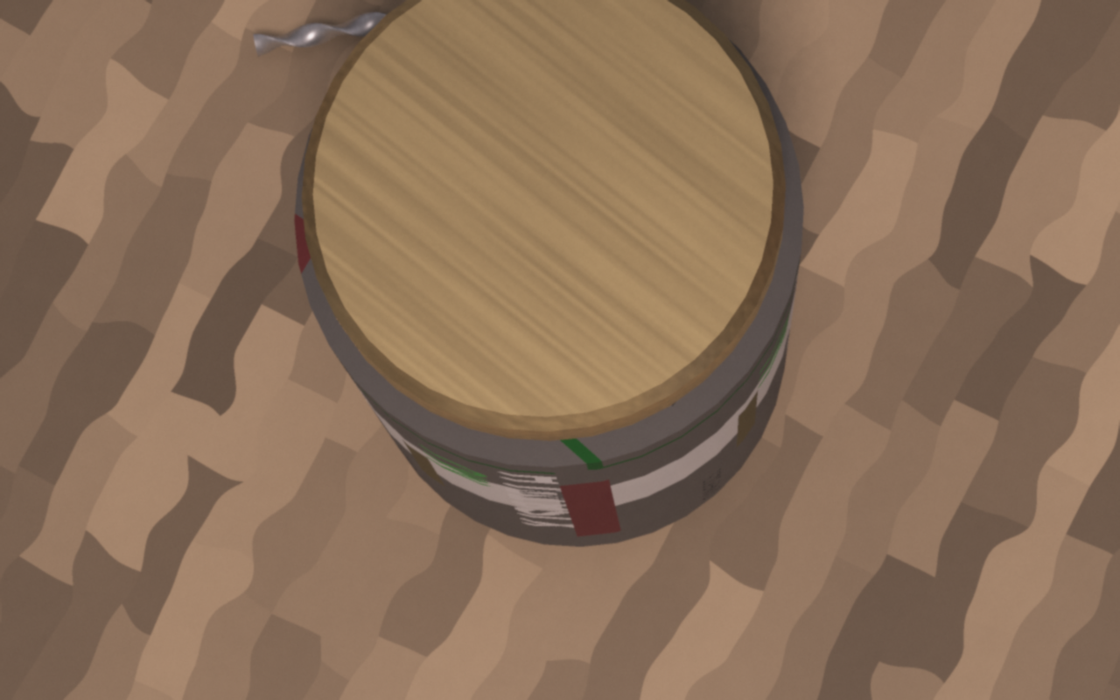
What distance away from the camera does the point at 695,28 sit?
543mm

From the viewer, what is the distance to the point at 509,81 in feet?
1.781

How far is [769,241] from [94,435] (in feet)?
0.655

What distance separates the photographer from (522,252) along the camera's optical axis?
1.766ft

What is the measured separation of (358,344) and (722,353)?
57mm

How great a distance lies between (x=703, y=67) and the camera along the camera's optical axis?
0.542 metres

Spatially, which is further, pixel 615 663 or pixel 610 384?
pixel 615 663

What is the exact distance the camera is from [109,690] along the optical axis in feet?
2.234

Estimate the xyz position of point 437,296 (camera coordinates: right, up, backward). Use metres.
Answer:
(-0.019, 0.008, -0.538)

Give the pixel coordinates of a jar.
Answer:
(556, 255)

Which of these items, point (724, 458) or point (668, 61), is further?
point (724, 458)

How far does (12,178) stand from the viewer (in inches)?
27.49

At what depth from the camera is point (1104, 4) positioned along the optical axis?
2.278 ft

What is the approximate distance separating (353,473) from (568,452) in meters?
0.141

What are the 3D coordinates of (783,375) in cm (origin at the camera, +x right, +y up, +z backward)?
(4.4, -0.5, -68.5)

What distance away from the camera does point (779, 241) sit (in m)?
0.539

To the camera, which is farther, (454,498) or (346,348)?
(454,498)

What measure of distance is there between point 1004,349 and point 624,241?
16.7cm
